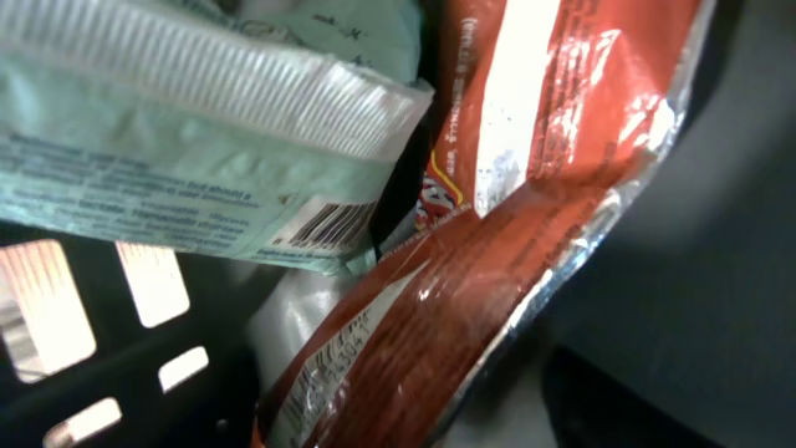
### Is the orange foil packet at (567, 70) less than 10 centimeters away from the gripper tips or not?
Yes

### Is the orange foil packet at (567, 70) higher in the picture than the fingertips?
Yes

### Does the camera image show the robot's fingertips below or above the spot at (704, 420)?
Above

